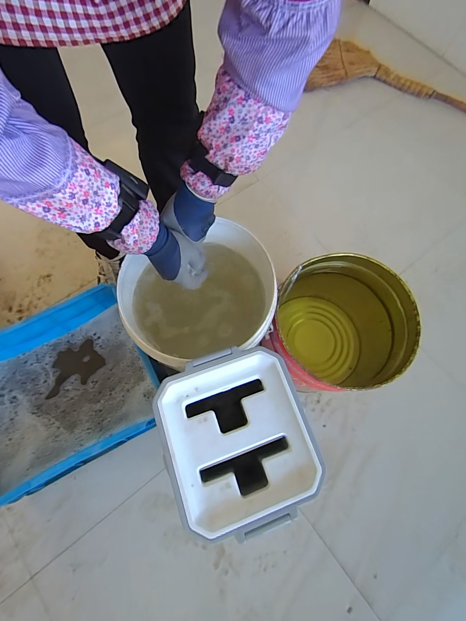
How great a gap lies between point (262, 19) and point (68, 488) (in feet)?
3.237

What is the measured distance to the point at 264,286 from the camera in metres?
0.625

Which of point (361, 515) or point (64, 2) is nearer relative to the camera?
point (64, 2)

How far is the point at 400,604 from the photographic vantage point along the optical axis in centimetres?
66.3

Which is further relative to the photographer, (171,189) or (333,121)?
(333,121)

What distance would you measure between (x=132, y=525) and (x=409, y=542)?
0.707m

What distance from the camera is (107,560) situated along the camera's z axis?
2.261 ft

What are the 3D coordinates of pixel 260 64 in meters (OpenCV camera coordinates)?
(0.028, -0.255, 0.291)

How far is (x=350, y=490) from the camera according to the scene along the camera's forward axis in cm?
76.3

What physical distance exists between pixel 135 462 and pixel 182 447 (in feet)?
1.553

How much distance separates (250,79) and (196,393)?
0.401 m

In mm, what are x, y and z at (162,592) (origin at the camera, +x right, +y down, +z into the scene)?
(-165, 661, 661)

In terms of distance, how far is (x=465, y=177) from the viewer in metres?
1.243

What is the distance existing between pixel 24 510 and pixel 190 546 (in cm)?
42.8

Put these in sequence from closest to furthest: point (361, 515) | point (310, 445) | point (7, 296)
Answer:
1. point (310, 445)
2. point (361, 515)
3. point (7, 296)

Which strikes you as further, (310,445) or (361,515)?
(361,515)

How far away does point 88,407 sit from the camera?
26.79 inches

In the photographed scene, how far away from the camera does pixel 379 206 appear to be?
1.360 metres

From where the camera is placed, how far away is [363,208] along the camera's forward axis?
4.500 ft

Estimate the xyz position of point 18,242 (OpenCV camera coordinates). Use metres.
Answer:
(-0.715, -0.228, 0.938)

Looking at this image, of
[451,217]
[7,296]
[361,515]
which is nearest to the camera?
[361,515]

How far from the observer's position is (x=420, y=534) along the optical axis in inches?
28.45

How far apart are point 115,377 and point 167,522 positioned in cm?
38.5
